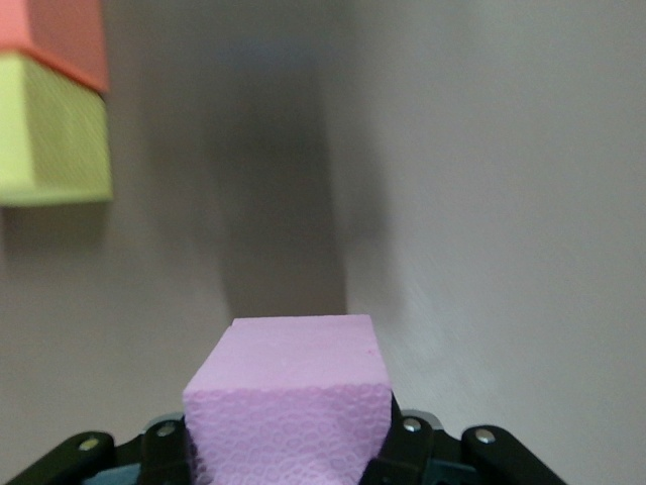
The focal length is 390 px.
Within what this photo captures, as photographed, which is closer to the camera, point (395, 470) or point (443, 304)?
point (395, 470)

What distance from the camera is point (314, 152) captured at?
0.22 m

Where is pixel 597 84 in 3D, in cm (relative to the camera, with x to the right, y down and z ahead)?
(15.0, -8.8, 21.4)

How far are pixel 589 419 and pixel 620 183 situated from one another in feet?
0.44

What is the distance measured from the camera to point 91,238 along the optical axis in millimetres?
230

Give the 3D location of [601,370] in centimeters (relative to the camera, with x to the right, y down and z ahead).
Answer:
(15.5, 7.1, 21.8)

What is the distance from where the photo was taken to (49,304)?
233 millimetres

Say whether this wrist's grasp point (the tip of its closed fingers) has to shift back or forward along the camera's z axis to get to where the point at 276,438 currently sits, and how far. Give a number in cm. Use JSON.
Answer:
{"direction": "back", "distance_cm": 5.6}

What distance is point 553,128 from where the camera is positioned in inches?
8.49

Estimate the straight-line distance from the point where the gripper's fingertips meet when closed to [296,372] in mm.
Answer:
54

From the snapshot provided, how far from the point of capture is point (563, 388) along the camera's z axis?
0.22m

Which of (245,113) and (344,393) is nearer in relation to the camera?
(344,393)

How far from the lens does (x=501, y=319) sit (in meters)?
0.22

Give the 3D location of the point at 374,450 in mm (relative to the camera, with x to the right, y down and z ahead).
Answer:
(14, 57, 108)

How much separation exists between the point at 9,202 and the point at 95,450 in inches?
7.82

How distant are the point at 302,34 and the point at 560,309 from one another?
0.21 metres

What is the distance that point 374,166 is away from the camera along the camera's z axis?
0.725 feet

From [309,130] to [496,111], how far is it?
105 millimetres

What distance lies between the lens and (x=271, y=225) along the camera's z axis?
22.4 centimetres

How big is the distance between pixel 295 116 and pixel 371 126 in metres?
0.04

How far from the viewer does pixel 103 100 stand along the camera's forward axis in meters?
0.23

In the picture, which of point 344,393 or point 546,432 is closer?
point 344,393

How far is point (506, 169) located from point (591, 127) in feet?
0.17

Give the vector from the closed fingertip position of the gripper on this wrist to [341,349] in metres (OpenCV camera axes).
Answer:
(0.016, -0.025, -0.033)

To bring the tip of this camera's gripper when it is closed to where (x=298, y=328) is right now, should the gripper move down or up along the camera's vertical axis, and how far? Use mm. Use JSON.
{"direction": "up", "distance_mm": 27}
